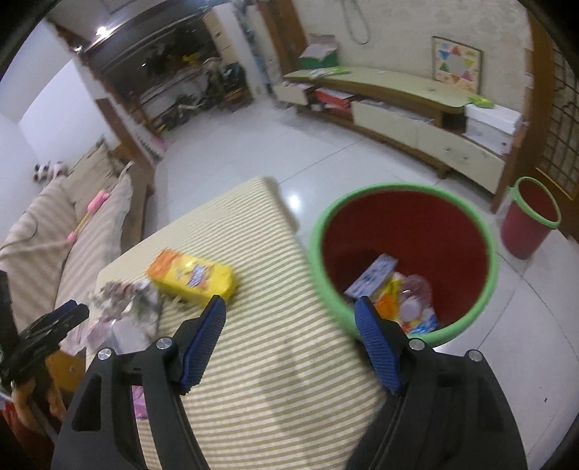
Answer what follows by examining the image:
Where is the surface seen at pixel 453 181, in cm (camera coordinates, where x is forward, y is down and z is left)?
(86.9, -31.0, -82.8)

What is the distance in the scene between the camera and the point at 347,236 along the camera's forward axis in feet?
1.139

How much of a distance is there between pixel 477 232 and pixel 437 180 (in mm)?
891

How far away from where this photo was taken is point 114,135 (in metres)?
1.341

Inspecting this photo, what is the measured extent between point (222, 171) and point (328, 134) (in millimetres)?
823

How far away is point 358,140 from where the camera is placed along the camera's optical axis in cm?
128.8

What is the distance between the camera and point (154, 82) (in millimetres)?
2781

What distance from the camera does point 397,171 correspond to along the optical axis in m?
1.018

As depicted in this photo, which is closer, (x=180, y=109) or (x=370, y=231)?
(x=370, y=231)

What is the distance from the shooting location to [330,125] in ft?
4.989

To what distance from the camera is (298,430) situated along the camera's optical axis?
0.575 feet

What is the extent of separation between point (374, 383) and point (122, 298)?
1.193 feet

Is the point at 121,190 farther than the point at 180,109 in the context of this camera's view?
No

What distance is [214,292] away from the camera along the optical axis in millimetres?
268

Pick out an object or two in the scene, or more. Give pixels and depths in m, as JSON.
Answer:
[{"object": "table", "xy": [260, 380], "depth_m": 0.222}, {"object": "yellow box", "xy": [191, 278], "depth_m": 0.283}, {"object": "red bin", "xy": [401, 231], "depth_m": 0.367}]

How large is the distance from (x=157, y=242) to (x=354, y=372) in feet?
1.529

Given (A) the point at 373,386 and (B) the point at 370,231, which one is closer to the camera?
(A) the point at 373,386

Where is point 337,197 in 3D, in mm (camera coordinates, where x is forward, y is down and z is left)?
(1030, -216, -228)
